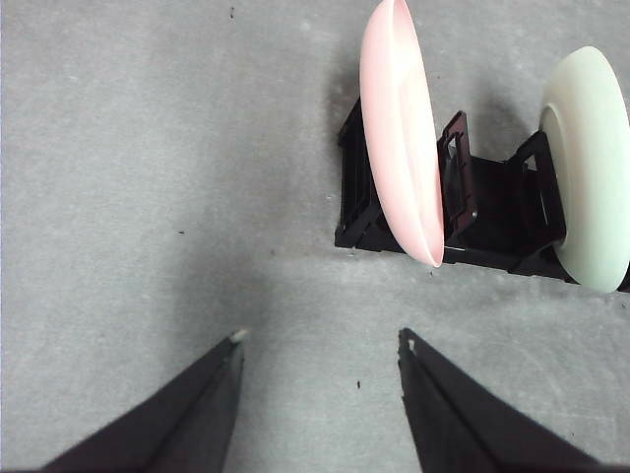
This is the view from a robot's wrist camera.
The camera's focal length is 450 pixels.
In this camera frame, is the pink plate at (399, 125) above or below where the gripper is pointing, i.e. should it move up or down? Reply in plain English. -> To line up on the pink plate, the camera view shows the gripper should go up.
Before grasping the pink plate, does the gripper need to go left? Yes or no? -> No.
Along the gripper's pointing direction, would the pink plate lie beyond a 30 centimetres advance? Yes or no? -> No.
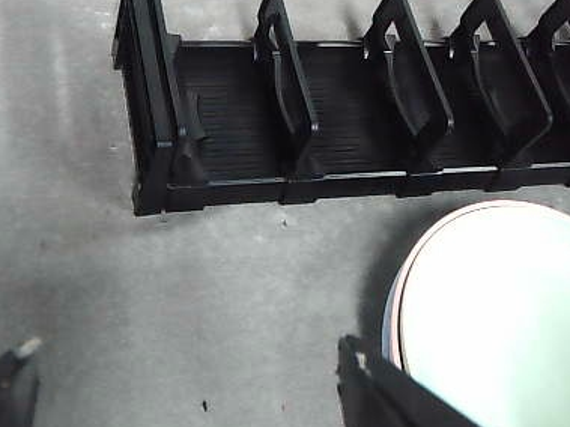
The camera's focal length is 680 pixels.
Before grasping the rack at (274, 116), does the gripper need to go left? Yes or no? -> No.
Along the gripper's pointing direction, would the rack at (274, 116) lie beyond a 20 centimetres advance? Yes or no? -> Yes.
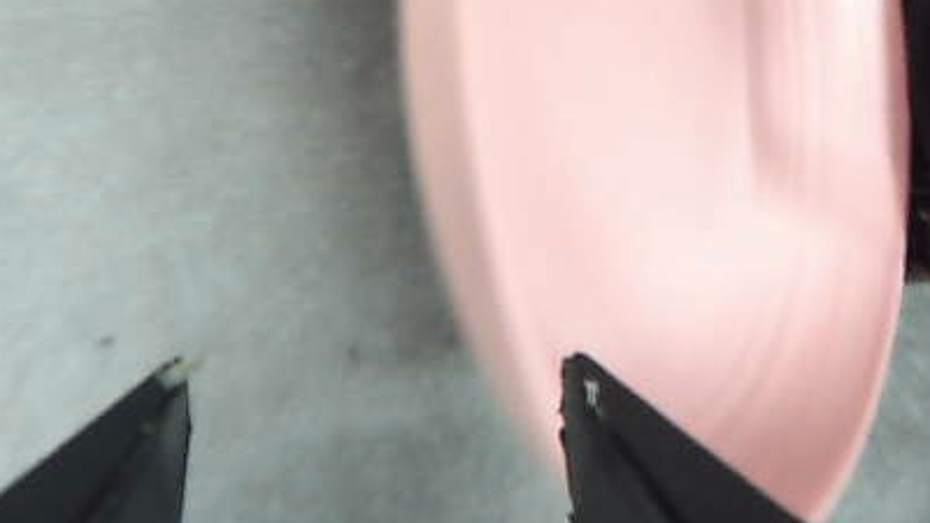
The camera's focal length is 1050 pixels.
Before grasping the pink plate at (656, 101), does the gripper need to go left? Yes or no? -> No.
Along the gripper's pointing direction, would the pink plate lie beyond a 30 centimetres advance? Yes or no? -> No.
